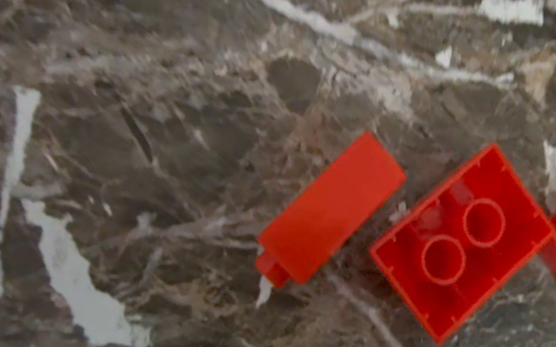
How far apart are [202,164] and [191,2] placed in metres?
0.047

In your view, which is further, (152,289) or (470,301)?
(152,289)

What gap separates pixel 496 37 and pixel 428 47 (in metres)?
0.025

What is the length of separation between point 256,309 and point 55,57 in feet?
0.293

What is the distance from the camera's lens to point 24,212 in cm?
15.2

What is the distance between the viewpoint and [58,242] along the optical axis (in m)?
0.150

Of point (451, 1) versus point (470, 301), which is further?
point (451, 1)

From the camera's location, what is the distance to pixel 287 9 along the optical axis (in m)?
0.158

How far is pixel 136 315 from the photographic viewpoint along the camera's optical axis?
0.146 metres

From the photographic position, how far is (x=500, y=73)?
152mm

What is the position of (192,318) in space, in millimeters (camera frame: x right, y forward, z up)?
(-24, 145, -41)

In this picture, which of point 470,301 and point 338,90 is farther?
point 338,90

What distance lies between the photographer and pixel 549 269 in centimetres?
14.0

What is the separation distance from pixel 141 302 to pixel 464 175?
0.331 ft

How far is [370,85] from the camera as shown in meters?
0.153

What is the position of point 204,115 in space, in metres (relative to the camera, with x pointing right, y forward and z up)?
(-0.020, 0.154, 0.016)

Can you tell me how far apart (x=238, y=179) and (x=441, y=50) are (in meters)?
0.078

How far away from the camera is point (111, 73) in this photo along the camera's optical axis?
15.7 cm

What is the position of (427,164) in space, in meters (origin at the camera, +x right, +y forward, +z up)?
(0.049, 0.148, 0.003)

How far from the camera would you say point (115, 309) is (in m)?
0.147

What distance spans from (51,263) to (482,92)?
0.141 meters
